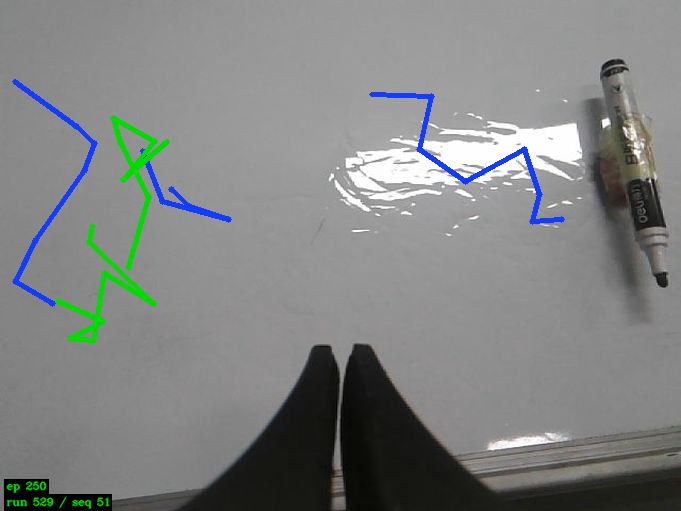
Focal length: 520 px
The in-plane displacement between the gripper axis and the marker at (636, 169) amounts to 6 in right and 0 in up.
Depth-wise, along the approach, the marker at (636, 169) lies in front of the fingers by 7 in.
